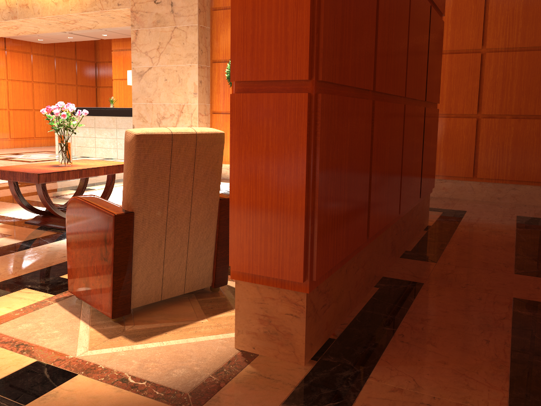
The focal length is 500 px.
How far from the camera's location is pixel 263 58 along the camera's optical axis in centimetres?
194

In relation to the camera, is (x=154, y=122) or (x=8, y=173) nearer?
(x=8, y=173)

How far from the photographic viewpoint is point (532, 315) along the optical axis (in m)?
2.69

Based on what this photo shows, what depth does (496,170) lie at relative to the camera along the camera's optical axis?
20.3 feet

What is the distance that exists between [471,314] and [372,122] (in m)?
1.15

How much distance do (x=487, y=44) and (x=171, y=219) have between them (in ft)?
16.8

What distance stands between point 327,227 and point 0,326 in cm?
166

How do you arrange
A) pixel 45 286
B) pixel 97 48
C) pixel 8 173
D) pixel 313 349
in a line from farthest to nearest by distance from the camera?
1. pixel 97 48
2. pixel 8 173
3. pixel 45 286
4. pixel 313 349

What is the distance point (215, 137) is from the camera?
8.53ft

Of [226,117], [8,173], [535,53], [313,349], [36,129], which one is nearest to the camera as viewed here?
[313,349]

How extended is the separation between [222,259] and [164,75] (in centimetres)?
568

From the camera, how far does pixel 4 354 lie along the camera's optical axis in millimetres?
2155

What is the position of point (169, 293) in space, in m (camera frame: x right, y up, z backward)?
(-0.54, -0.48, -2.67)

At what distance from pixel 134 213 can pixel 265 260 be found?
727 millimetres

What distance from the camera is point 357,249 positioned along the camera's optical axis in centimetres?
262

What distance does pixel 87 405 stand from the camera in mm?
1802

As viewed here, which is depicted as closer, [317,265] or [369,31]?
[317,265]

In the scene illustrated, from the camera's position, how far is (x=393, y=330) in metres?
2.47

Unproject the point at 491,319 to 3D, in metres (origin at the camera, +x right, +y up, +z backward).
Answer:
(1.15, -0.60, -2.63)

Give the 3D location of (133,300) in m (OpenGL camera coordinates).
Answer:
(-0.69, -0.49, -2.52)

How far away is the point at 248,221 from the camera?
2.08 metres

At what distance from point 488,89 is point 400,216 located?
3448mm

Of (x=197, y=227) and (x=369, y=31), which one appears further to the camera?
(x=197, y=227)
